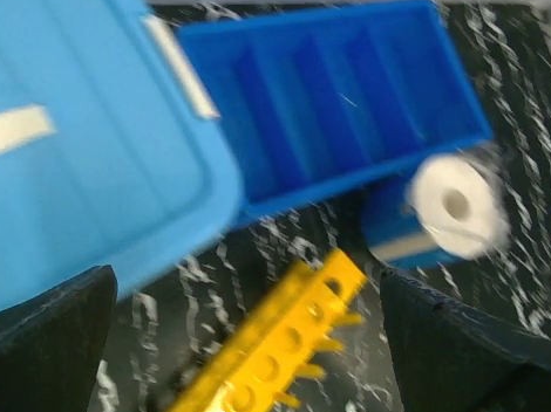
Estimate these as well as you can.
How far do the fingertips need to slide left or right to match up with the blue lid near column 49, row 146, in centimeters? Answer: Left 12.1 centimeters
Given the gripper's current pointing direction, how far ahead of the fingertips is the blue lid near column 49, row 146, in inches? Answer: 5.1 inches
